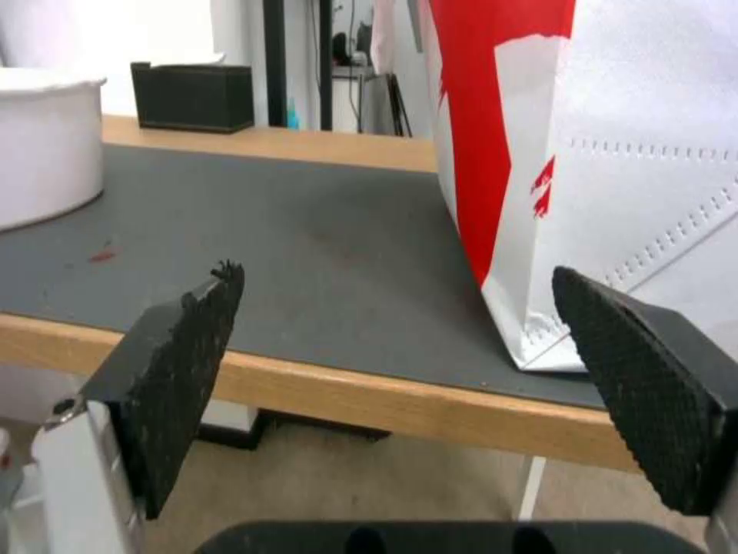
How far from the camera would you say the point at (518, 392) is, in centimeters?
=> 23.3cm, roughly.
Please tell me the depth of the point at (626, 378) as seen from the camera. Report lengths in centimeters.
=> 9.4cm.
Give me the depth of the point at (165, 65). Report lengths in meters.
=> Approximately 0.730m.
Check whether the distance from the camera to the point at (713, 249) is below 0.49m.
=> Yep.
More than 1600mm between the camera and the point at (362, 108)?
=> Yep.
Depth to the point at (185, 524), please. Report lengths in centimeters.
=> I'd say 100.9cm.
